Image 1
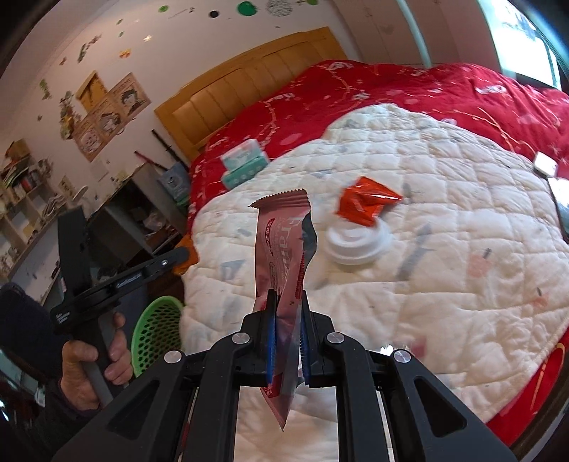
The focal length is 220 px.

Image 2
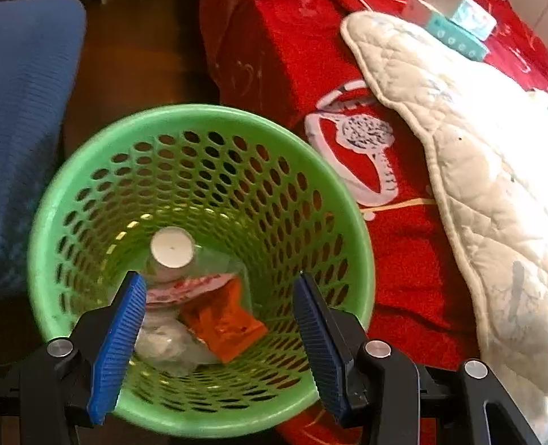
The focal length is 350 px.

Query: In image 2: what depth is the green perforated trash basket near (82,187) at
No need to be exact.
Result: 25 cm
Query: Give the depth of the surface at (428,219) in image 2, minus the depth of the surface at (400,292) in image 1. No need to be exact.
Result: 10 cm
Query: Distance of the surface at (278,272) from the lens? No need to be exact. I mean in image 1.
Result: 11 cm
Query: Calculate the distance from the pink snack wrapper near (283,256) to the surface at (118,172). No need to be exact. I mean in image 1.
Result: 221 cm
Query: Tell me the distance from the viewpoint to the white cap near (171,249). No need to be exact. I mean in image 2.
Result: 40 cm
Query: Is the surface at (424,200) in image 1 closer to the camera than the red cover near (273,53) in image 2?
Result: yes
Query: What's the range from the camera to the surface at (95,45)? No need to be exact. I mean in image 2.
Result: 93 cm
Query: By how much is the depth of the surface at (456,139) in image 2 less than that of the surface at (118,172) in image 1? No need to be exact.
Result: 124 cm
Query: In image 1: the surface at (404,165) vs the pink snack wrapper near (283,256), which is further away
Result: the surface at (404,165)
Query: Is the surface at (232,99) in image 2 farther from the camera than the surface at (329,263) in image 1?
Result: yes
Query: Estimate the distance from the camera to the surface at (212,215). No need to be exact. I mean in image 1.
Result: 55 cm
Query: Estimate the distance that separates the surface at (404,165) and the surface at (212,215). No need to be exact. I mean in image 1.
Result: 47 cm
